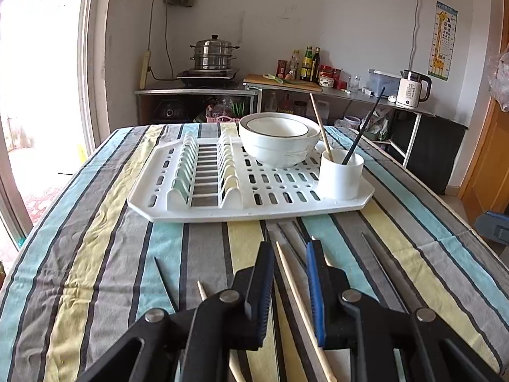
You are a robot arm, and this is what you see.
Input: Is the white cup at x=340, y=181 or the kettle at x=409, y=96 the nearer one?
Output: the white cup
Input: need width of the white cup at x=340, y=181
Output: approx. 6.6 cm
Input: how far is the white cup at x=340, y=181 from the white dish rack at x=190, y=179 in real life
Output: approx. 24.1 cm
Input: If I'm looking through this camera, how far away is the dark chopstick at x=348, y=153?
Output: approx. 40.0 cm
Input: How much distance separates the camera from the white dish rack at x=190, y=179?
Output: approx. 39.0 cm
